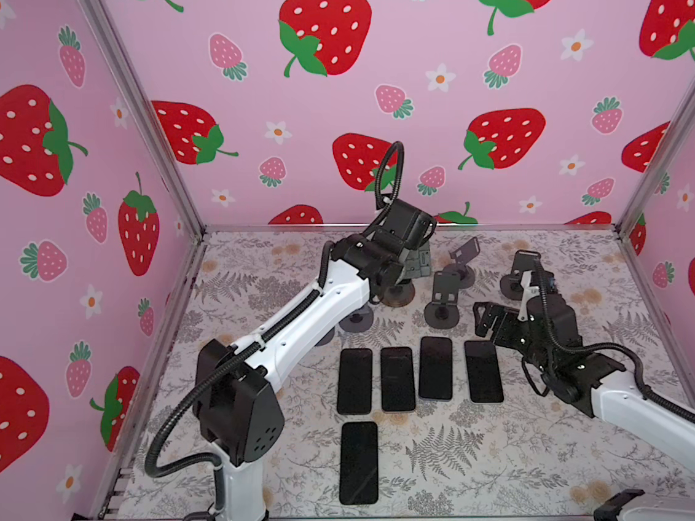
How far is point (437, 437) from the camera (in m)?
0.88
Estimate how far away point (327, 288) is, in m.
0.55
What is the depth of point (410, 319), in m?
1.05
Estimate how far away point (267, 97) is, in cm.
98.4
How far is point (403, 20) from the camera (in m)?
0.86
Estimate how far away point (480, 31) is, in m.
0.88
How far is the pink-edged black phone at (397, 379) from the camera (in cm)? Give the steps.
Opposite edges: (397, 347), (397, 411)
True size ≈ 13.8 cm
Size in the image = 411 - 347 = 64 px
Focal length ≈ 450 px
Depth = focal length × true size / size in the image = 450 × 13.8 / 64 = 97.0 cm
